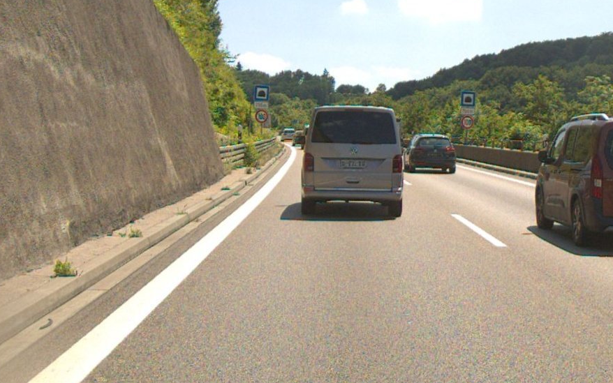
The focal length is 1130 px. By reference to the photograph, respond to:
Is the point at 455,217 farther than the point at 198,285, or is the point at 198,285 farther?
the point at 455,217

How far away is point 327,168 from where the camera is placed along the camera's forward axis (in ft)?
64.1

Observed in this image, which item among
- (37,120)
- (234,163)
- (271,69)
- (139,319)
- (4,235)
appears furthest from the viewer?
(271,69)

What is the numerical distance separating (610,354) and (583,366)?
0.48m

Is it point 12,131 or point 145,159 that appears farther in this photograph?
point 145,159

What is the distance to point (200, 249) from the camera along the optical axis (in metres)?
14.3

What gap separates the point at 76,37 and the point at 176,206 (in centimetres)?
484

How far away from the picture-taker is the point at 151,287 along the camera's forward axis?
10934 mm

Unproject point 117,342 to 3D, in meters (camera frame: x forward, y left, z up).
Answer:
(8.14, 1.33, -1.02)

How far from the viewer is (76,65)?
1562 cm

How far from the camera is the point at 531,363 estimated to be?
25.0 ft

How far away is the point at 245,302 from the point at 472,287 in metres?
2.40

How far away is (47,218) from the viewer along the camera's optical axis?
1221cm

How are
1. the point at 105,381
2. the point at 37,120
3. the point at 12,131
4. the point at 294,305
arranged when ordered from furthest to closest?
the point at 37,120
the point at 12,131
the point at 294,305
the point at 105,381

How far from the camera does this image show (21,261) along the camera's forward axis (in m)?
10.9

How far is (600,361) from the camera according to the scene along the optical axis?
7.66 meters

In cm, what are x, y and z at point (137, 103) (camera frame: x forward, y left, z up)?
(1983, 295, 147)

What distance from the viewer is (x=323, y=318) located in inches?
366

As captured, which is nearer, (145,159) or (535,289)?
(535,289)

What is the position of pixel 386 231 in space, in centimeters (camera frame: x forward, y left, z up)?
(1715, -122, -57)

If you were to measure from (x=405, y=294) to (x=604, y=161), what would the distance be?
5.22 m

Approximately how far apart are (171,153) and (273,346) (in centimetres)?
1482

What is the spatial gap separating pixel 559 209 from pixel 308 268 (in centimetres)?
651
